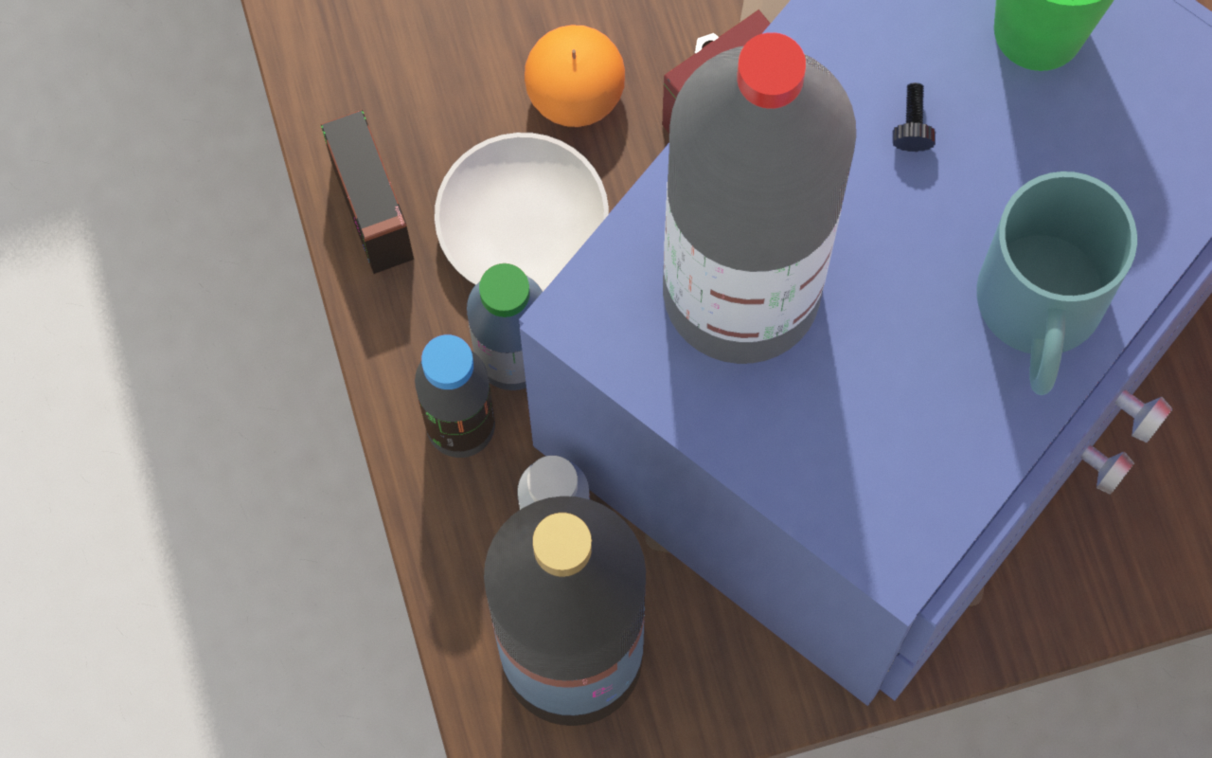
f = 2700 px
**Question:** What's the depth of the bolt @ (914,125) in this frame, in metres?
**Answer:** 1.50

**Question:** What distance is the spot at pixel (546,51) from the camera at, in metres?
**Answer:** 1.74

**Question:** From the bottle @ (567,608), how far is the spot at pixel (455,370), in metres?
**Answer:** 0.22

**Question:** Please report the distance between the lens and the spot at pixel (1105,260). Give it in metres.
**Answer:** 1.47

**Question:** please estimate depth for the bottle @ (567,608)
Give it in metres.
**Answer:** 1.42

**Question:** How far does the spot at pixel (455,370) lie from the point of view of this shot, in metres?
**Answer:** 1.59

**Question:** For this image, determine the depth of the spot at pixel (343,152). Give it in metres.
**Answer:** 1.71

